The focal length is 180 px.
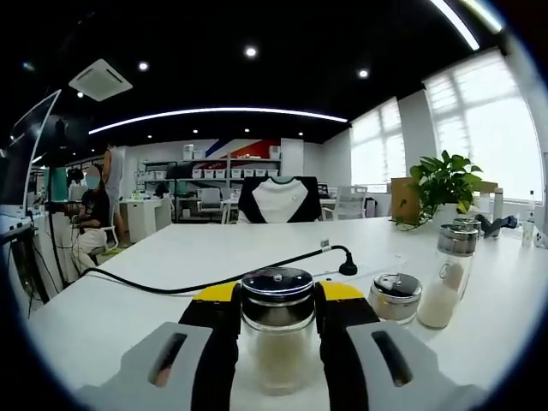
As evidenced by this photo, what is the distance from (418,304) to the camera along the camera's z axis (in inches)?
3.44

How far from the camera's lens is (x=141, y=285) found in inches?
8.04

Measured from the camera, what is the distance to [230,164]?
475.7cm

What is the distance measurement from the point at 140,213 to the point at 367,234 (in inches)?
122.33

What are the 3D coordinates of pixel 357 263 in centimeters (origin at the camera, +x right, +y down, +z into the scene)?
(17.4, 13.3, 36.1)

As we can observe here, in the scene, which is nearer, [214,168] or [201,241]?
[201,241]

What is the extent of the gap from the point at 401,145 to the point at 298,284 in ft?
10.534

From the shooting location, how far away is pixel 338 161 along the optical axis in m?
4.503

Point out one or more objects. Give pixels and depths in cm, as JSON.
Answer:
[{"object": "shiny metal lid", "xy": [276, 286], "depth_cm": 9.3}, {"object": "white table", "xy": [154, 274], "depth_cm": 26.3}]

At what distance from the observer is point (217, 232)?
2.143 ft

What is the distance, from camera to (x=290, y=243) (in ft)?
1.765

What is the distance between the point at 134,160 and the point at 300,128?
17.055ft

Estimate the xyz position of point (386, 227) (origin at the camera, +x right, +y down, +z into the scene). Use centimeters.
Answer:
(50.2, 11.0, 73.5)

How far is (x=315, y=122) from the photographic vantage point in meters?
4.568

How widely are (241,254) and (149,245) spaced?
0.964ft

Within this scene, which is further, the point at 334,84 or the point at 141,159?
the point at 141,159

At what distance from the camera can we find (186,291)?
0.215m

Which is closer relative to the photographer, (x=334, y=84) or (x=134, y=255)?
(x=134, y=255)
